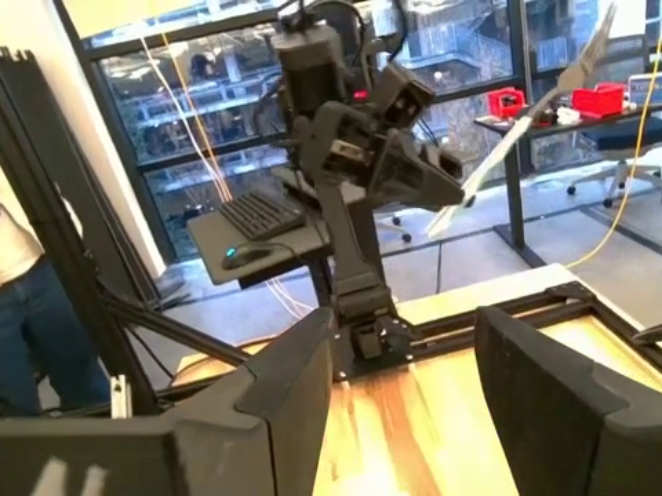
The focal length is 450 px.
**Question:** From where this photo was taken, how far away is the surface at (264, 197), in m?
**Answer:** 1.54

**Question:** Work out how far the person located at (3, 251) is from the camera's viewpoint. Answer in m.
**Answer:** 1.39

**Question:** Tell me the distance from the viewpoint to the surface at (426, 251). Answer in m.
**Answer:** 3.12

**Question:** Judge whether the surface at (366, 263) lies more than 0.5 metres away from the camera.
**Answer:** yep

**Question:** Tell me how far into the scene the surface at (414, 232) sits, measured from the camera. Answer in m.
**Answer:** 3.45

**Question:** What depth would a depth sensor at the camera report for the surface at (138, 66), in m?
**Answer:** 3.46

